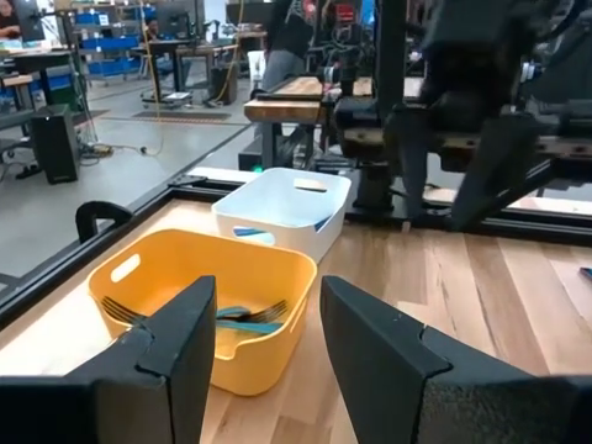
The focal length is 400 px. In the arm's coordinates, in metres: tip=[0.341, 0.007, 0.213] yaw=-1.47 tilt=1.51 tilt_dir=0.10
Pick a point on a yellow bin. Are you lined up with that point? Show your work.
Yellow bin: at (265, 275)
Where the gripper would land if it went straight down: below the image
Error right in the image ≈ 0.017 m
Error up in the image ≈ 0.284 m
Image right, in the arm's axes = (cos(yaw), sin(yaw)) = (cos(-1.47), sin(-1.47)) = (0.101, -0.995)
Image up, in the arm's axes = (-sin(yaw), cos(yaw)) = (0.995, 0.101)
Move = error right × image right + error up × image up = 0.017 × (0.101, -0.995) + 0.284 × (0.995, 0.101) = (0.284, 0.012) m
Target = tip + move = (0.341, 0.007) + (0.284, 0.012) = (0.625, 0.019) m
Length of the move = √(0.284² + 0.012²) = 0.284 m
Lined up (within 0.02 m)? 0.284 ≥ 0.02, so no
